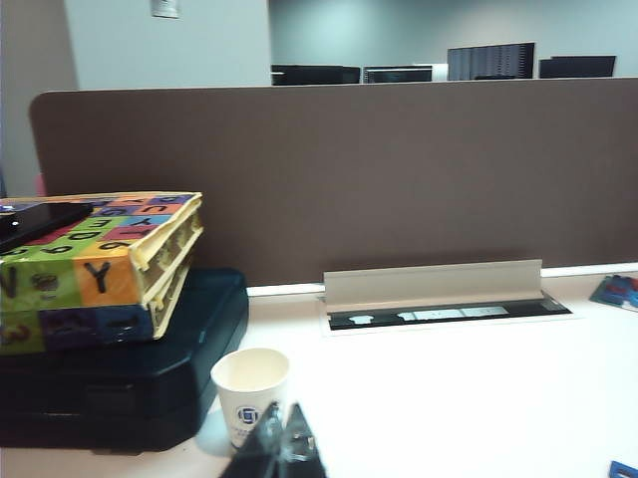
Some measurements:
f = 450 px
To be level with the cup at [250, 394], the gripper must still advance 0.217 m.
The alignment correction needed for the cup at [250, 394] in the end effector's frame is 0.060 m left and 0.232 m down.
